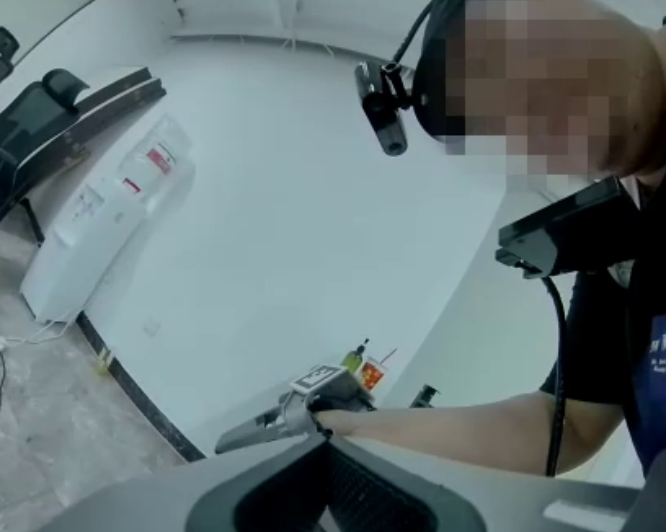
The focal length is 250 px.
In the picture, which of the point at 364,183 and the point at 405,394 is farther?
the point at 364,183

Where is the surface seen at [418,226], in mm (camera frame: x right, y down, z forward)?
(421, -206, 1208)

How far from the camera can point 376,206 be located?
1.254 metres

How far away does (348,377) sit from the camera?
28.0 cm

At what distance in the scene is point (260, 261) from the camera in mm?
1157

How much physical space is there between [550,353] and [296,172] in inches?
70.18

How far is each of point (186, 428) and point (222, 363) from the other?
37.1cm

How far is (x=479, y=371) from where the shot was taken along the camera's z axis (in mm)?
1080

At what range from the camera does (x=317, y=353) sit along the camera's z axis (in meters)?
0.992

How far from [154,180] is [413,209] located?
1.432 metres

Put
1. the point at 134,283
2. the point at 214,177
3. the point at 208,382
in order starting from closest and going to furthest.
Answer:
1. the point at 208,382
2. the point at 134,283
3. the point at 214,177

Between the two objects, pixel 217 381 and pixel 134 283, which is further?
pixel 134 283

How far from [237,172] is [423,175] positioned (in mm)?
1038

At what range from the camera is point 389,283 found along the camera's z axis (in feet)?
3.610

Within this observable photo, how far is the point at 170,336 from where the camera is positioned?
1032 millimetres

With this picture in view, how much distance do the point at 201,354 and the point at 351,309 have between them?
2.377 ft

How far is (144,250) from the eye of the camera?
1215 mm

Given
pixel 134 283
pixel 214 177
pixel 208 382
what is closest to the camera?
pixel 208 382

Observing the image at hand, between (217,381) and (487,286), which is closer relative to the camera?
(217,381)

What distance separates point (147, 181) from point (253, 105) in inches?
35.86

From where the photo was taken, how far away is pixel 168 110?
1.712m

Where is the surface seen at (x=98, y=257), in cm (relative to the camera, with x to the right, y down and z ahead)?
(-127.5, -11.0, 105.9)

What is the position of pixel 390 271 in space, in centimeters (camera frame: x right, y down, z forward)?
(26.4, 2.2, 112.0)
